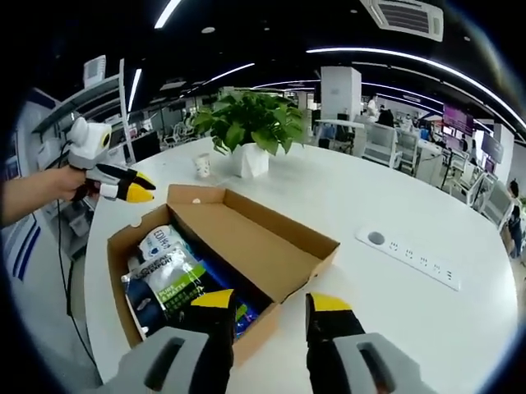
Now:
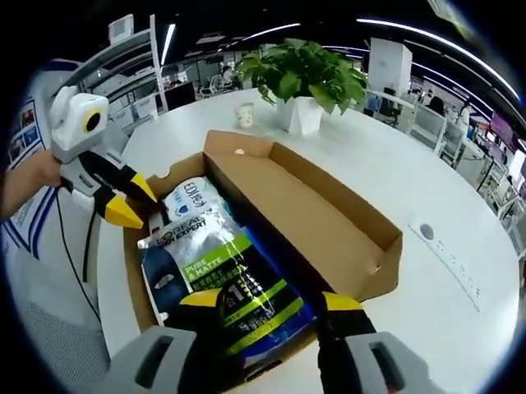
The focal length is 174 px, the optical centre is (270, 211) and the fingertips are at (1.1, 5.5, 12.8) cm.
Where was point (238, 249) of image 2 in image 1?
[196, 276]
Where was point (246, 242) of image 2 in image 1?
[202, 270]
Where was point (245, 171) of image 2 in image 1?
[201, 218]
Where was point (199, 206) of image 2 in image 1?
[166, 247]
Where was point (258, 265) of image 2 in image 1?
[211, 285]
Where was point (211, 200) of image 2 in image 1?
[175, 242]
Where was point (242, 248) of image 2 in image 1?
[199, 274]
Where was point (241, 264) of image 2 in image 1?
[199, 286]
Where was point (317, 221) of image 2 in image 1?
[258, 248]
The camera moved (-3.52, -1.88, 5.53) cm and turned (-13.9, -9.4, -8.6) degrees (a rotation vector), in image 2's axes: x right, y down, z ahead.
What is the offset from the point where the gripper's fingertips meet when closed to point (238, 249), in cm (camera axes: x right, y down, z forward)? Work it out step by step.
Match in image 1: (196, 276)
Lens distortion: too large to triangulate
Estimated depth ≈ 16.5 cm
Right of the camera ≈ -3.1 cm
Down from the camera ≈ 3.8 cm
From the fingertips = (right, down, depth) - fingertips = (-3.1, 3.8, 16.5) - (1.1, 5.5, 12.8) = (-4.2, -1.7, 3.7) cm
Between the fingers? no
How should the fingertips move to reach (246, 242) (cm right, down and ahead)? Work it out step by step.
Match in image 1: (202, 270)
Lens distortion: too large to triangulate
Estimated depth ≈ 17.1 cm
Right of the camera = (x - centre x) * depth / focal length = (246 - 270) * 17.1 / 174 = -2.4 cm
Down from the camera = (y - centre y) * depth / focal length = (242 - 211) * 17.1 / 174 = 3.0 cm
From the fingertips = (right, down, depth) - fingertips = (-2.4, 3.0, 17.1) - (1.1, 5.5, 12.8) = (-3.5, -2.5, 4.3) cm
Between the fingers? no
